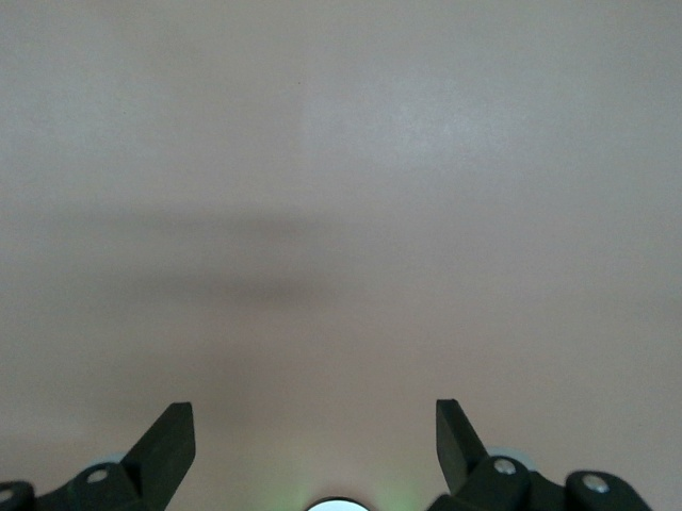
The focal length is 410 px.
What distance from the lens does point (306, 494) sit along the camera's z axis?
69.6 centimetres

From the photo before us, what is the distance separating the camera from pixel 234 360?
2.117 feet

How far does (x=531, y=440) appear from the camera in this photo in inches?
25.98

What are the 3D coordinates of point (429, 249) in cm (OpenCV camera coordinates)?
(12.5, -1.1, 60.0)

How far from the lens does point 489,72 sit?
0.545 meters

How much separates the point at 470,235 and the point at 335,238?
0.195 metres

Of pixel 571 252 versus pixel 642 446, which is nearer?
pixel 571 252

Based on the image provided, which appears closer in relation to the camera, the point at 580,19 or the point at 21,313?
the point at 580,19

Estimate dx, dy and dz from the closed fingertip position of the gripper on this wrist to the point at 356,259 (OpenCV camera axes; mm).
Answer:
(30, -57, 444)

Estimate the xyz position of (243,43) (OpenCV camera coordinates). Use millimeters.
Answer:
(-134, -287, 548)

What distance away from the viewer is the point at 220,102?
0.565 metres

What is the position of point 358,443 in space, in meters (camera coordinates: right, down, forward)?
(0.024, 0.305, 0.671)

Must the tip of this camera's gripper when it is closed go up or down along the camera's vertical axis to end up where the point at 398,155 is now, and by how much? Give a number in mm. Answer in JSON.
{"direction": "up", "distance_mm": 200}

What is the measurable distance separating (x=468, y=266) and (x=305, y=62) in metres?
0.365

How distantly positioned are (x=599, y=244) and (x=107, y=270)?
2.393ft

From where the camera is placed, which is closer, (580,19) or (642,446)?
(580,19)

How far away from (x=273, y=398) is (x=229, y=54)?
51.2cm

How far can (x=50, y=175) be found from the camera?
594 mm

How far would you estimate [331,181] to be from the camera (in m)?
0.583

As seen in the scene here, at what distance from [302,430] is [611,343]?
500 millimetres

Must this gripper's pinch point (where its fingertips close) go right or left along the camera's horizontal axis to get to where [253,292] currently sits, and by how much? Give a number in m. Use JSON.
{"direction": "left", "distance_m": 0.125}

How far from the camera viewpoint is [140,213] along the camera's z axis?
602 mm

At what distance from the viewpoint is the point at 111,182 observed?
59.4 centimetres

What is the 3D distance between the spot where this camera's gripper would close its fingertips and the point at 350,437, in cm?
55.7

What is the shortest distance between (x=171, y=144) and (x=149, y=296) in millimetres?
231
